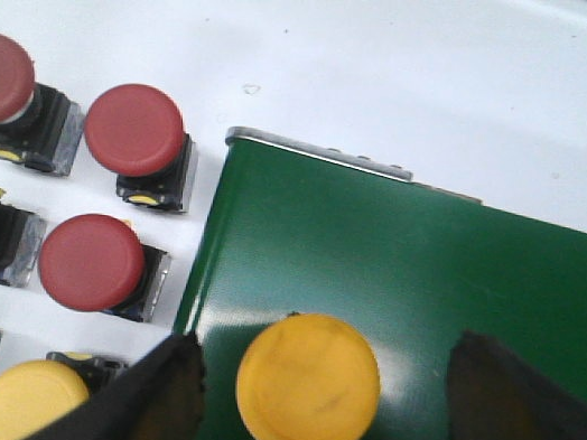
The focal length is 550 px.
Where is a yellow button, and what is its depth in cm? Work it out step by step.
Pixel: (307, 377)
Endpoints: (236, 387), (379, 387)
Size in the image = 379 - 236 = 143 px
True size: about 4.0 cm
Depth = focal length * true size / size in the image = 550 * 4.0 / 143 = 15.4 cm
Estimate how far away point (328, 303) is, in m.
0.220
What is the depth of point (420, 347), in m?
0.222
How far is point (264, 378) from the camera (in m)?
0.150
